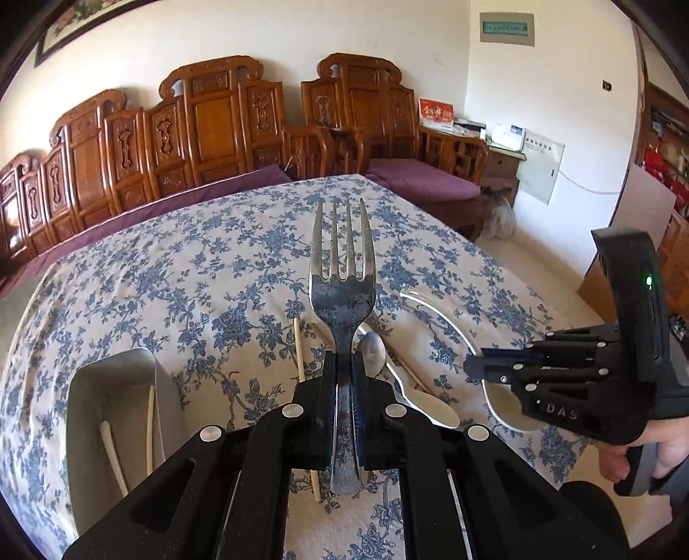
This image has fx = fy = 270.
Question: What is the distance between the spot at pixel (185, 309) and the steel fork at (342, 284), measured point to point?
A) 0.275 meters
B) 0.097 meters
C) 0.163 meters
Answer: A

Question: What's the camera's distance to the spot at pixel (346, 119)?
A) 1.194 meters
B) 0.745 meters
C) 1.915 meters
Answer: A

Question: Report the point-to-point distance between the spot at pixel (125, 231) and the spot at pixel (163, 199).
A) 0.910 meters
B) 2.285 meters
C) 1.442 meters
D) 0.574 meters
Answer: D

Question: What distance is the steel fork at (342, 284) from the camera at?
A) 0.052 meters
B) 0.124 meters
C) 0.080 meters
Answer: B

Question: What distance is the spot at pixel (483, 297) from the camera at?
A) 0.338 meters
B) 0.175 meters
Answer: A

